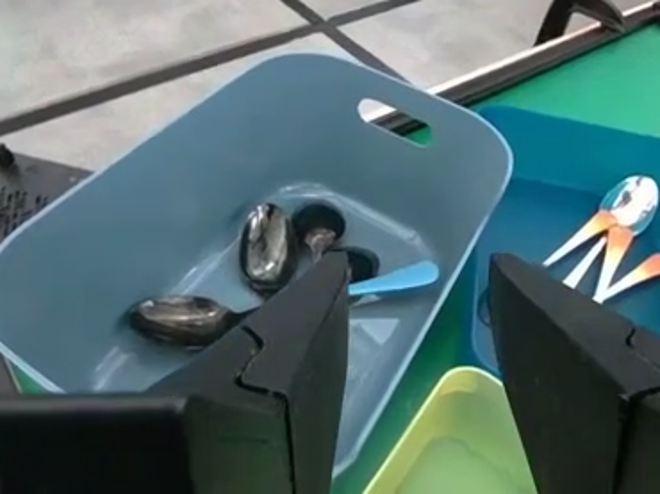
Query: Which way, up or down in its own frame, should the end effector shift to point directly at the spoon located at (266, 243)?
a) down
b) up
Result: a) down
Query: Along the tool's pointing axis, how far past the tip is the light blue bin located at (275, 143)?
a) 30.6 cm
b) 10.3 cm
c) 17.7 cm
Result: a) 30.6 cm
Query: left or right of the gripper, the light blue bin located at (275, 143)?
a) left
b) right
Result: a) left
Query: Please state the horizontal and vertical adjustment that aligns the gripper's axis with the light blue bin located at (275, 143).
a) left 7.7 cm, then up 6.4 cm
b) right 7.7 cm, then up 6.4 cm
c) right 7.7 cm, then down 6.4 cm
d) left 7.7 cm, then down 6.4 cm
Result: d) left 7.7 cm, then down 6.4 cm
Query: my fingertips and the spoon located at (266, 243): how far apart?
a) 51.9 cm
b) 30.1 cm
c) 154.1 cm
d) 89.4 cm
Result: b) 30.1 cm
